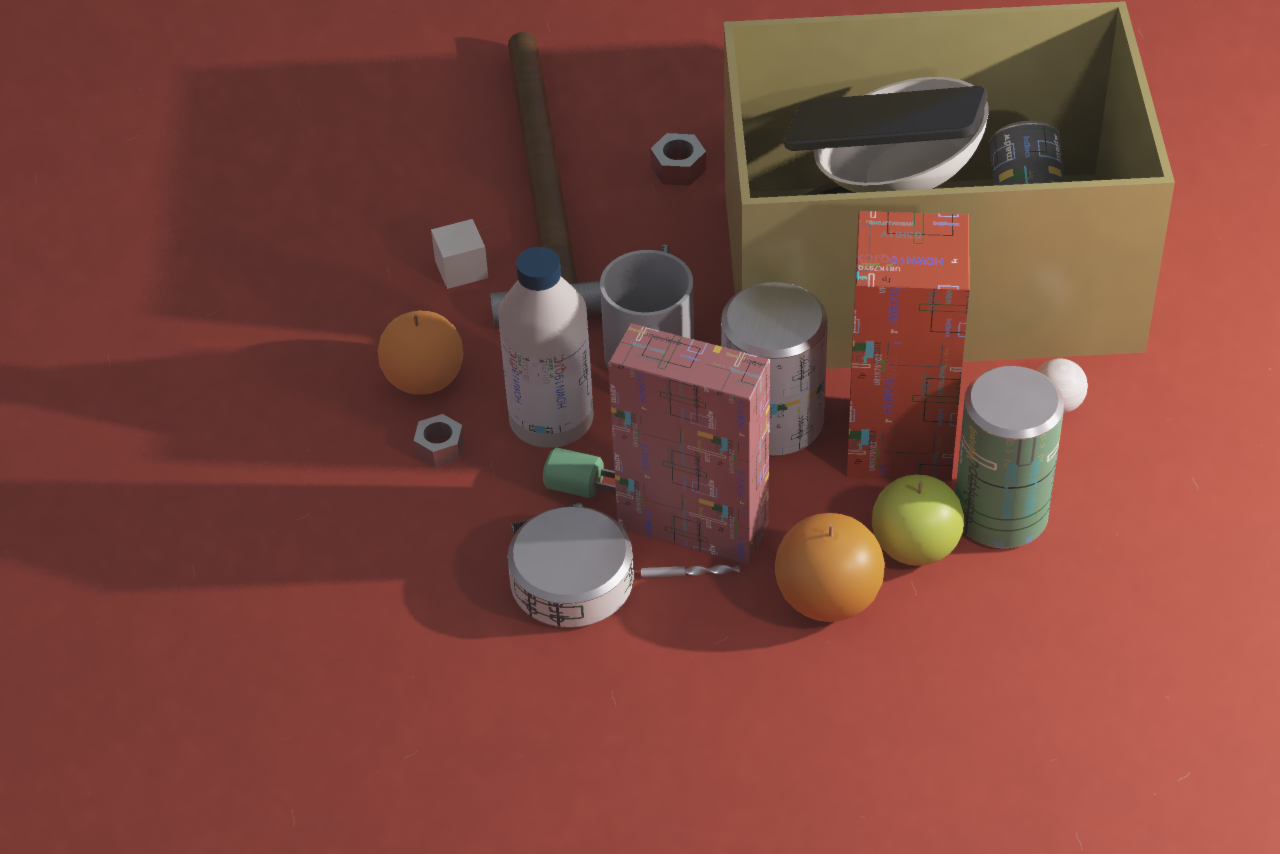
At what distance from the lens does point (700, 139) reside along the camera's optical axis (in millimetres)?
2032

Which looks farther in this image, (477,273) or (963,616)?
(477,273)

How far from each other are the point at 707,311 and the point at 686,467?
24.8cm

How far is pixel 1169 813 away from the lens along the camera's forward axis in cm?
158.8

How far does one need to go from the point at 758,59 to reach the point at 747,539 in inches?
15.49

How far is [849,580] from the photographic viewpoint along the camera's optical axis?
65.06 inches

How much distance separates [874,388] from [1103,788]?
31.2cm

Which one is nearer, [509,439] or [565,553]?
[565,553]

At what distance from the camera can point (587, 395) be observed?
179.8 cm

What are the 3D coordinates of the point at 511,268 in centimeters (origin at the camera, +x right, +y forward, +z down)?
(-10.0, 193.8, -12.3)

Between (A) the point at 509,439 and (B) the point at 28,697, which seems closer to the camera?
(B) the point at 28,697

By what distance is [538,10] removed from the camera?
7.055ft

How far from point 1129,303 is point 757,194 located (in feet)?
1.061

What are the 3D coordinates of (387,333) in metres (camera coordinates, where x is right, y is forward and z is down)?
(-0.184, 1.825, -0.068)

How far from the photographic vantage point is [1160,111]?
203.8 centimetres

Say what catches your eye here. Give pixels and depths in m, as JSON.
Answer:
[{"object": "nut", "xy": [435, 431], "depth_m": 1.817}]

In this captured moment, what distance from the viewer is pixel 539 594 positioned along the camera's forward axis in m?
1.681

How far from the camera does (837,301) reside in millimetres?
1804
